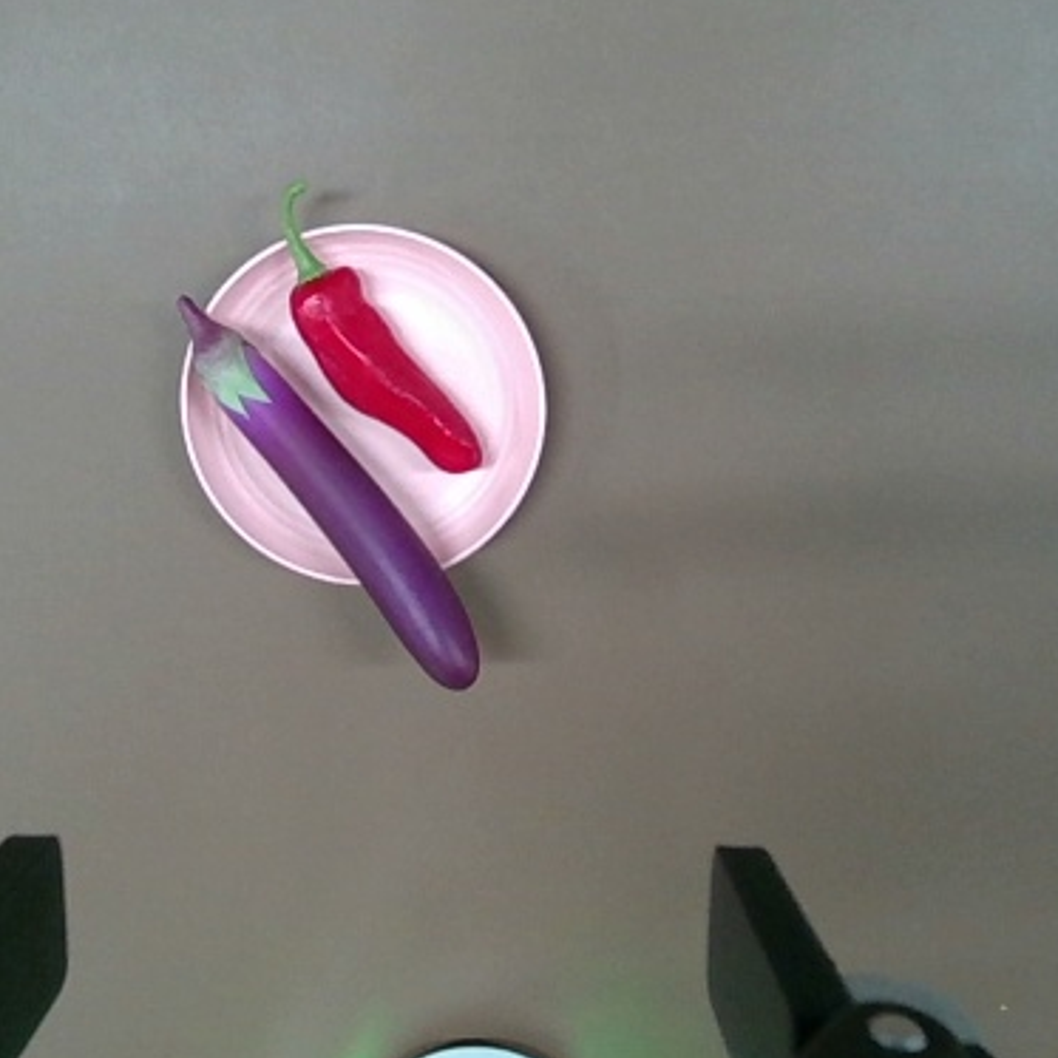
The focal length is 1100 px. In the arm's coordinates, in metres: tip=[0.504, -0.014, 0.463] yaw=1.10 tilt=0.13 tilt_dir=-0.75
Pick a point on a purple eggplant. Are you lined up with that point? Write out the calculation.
Purple eggplant: at (355, 517)
Spot straight below the gripper: (467, 439)
Gap right in the image: about -0.059 m
Gap up in the image: about -0.037 m
Image right, in the arm's axes = (cos(yaw), sin(yaw)) = (cos(1.10), sin(1.10)) = (0.454, 0.891)
Image up, in the arm's axes = (-sin(yaw), cos(yaw)) = (-0.891, 0.454)
Move = gap right * image right + gap up * image up = -0.059 * (0.454, 0.891) + (-0.037) * (-0.891, 0.454) = (0.006, -0.069) m
Goal = tip + move = (0.504, -0.014) + (0.006, -0.069) = (0.510, -0.083) m
Length of the move = sqrt(0.006^2 + (-0.069)^2) = 0.069 m
Lined up (within 0.02 m)? 0.069 >= 0.02, so no
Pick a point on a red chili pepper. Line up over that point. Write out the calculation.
Red chili pepper: at (355, 353)
Spot straight below the gripper: (467, 439)
Gap right in the image: about -0.056 m
Gap up in the image: about 0.049 m
Image right, in the arm's axes = (cos(yaw), sin(yaw)) = (cos(1.10), sin(1.10)) = (0.454, 0.891)
Image up, in the arm's axes = (-sin(yaw), cos(yaw)) = (-0.891, 0.454)
Move = gap right * image right + gap up * image up = -0.056 * (0.454, 0.891) + 0.049 * (-0.891, 0.454) = (-0.069, -0.028) m
Goal = tip + move = (0.504, -0.014) + (-0.069, -0.028) = (0.435, -0.042) m
Length of the move = sqrt((-0.069)^2 + (-0.028)^2) = 0.074 m
Already lined up (within 0.02 m)? 0.074 >= 0.02, so no
